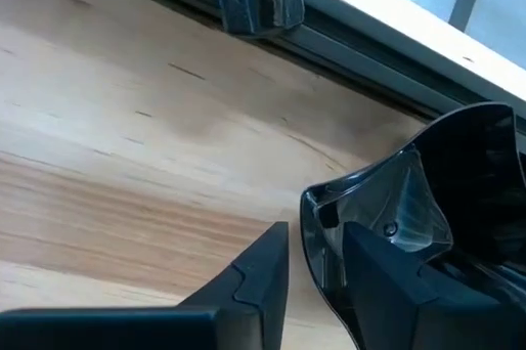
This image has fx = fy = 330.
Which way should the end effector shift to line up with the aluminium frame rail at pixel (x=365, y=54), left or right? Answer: I'm going with right.
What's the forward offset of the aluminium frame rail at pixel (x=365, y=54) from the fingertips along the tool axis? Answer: Looks like 0.030 meters.
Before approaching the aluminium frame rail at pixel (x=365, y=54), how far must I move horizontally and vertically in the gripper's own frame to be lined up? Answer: Move the gripper 0.017 meters to the right and 0.055 meters up.
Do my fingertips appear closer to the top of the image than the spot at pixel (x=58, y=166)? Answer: No.
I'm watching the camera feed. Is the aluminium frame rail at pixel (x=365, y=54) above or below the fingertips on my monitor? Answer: The aluminium frame rail at pixel (x=365, y=54) appears above the fingertips in the picture.
